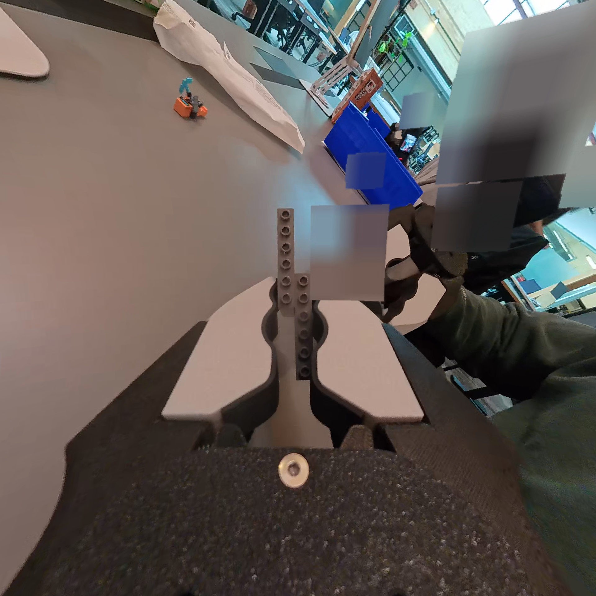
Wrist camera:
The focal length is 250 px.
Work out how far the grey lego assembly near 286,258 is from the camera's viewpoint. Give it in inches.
around 5 inches
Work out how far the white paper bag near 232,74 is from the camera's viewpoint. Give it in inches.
around 14 inches
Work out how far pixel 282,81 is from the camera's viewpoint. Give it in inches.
around 29 inches
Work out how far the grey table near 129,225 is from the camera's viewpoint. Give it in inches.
around 7 inches
